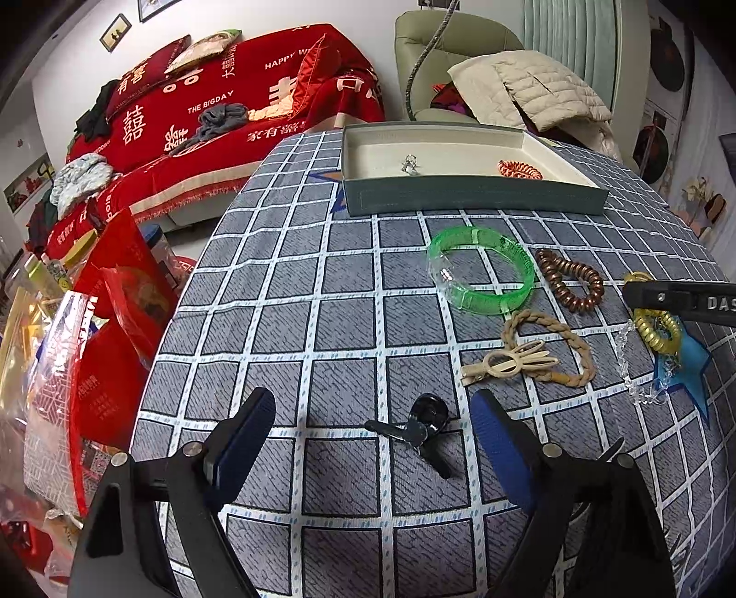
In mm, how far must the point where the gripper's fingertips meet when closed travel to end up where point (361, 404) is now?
10

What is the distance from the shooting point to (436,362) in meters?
0.145

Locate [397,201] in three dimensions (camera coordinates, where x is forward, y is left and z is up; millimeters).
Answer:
(227, -22, 96)

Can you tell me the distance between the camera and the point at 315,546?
0.090 m

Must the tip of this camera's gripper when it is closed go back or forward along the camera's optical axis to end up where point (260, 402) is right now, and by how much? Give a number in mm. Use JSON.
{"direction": "back", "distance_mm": 33}

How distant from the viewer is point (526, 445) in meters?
0.072

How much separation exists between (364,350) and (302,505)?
3.40 inches

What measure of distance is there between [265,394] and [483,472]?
10.0 cm

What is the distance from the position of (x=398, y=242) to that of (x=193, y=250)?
134.0 cm

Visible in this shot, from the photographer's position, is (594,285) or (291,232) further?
(291,232)

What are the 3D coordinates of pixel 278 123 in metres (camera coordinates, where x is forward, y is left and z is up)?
(0.898, 0.371, 0.760)

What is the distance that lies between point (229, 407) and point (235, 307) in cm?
7.1

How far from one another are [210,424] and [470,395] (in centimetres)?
13.8

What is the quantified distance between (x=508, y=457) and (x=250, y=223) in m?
0.271

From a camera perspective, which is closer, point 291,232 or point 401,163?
point 291,232

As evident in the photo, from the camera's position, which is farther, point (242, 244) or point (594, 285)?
point (242, 244)

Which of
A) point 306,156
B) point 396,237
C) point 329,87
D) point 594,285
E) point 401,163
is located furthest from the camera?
point 329,87

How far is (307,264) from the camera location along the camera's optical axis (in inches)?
7.86

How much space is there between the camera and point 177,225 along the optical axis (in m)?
1.113

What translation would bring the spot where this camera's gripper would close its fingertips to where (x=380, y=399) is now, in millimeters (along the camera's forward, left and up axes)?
(4, -5, -6)

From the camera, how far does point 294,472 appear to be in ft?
0.370

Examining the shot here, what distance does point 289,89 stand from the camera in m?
1.074

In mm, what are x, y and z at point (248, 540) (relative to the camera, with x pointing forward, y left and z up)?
(90, 56, -103)

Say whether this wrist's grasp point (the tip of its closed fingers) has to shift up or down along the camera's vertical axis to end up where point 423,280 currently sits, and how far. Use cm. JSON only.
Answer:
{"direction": "up", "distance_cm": 5.7}

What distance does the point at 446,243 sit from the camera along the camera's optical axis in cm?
19.8

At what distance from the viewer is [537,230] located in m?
0.215

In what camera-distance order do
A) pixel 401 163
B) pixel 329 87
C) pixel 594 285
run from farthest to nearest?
pixel 329 87, pixel 401 163, pixel 594 285
